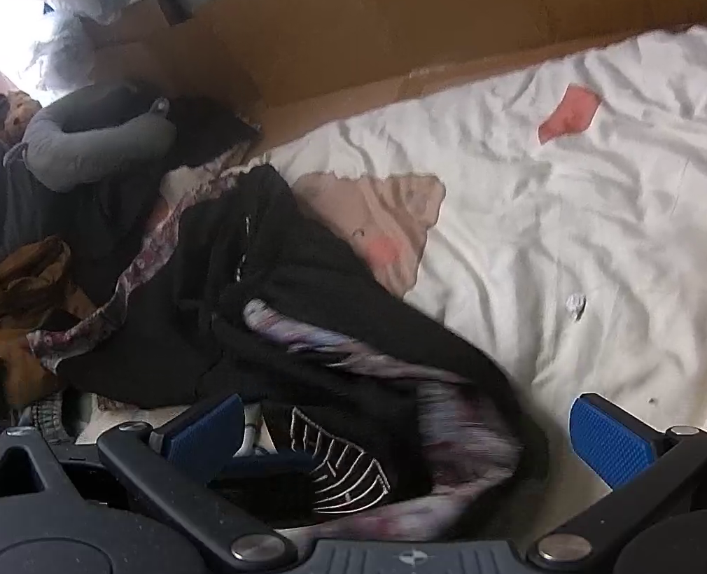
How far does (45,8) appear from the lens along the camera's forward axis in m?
0.72

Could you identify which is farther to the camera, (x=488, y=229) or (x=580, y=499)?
(x=488, y=229)

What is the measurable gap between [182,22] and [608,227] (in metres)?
0.78

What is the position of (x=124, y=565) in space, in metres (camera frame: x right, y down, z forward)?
(-0.029, 0.034, 0.053)

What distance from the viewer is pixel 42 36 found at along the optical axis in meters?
0.74

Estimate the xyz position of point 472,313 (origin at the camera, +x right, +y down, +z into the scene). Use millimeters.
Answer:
(77, 18, 332)

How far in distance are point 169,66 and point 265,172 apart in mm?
491

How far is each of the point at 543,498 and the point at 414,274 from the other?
7.47 inches

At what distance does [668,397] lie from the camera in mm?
232

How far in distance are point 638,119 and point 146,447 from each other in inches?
14.71

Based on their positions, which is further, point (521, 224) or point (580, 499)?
point (521, 224)

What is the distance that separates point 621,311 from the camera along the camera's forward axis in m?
0.27

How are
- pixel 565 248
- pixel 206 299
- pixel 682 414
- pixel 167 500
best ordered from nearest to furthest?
pixel 167 500 → pixel 682 414 → pixel 565 248 → pixel 206 299

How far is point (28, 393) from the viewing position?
0.56 m

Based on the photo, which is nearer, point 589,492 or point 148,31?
point 589,492

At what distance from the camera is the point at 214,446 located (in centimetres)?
11.7

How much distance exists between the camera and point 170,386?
475 millimetres

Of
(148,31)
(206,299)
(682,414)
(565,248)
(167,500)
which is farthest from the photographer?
(148,31)

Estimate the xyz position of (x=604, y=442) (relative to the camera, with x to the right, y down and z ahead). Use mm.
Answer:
(57, 37, 107)

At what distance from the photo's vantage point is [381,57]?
2.304 ft

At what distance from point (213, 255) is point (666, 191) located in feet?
1.37

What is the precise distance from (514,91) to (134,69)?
0.75 metres

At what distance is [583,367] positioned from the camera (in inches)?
10.64
